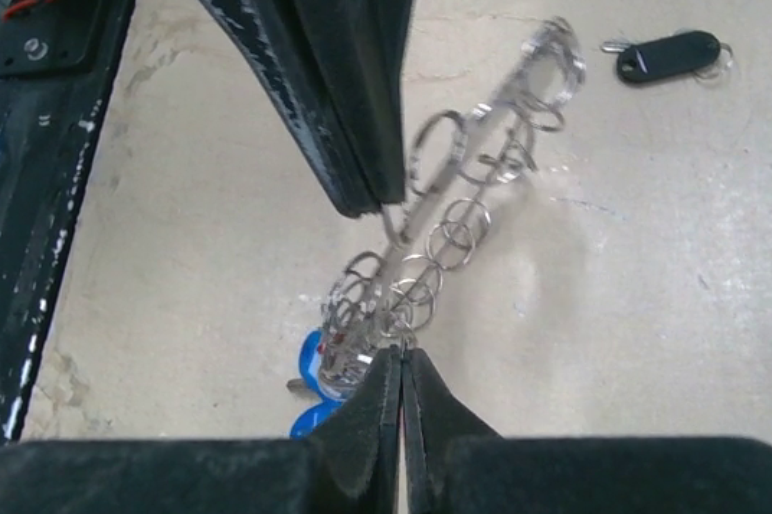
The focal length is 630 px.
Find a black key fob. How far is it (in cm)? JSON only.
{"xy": [676, 55], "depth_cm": 30.0}
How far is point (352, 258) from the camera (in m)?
0.29
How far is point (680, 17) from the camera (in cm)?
31.4
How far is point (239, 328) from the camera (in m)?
0.30
